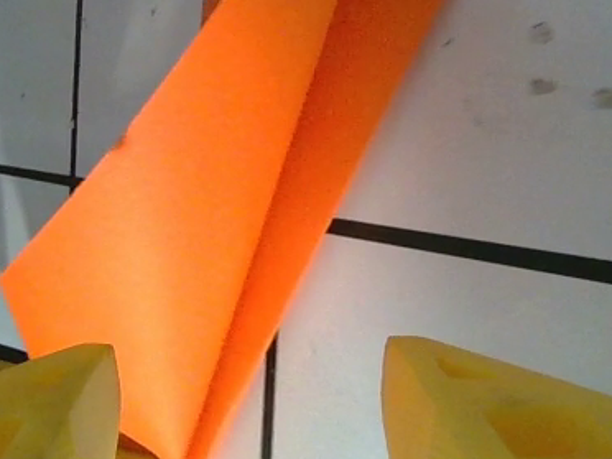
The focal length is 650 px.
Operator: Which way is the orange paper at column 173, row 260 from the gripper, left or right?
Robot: Left for the orange paper at column 173, row 260.
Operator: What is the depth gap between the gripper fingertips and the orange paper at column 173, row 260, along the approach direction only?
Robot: That'd be 40 mm.
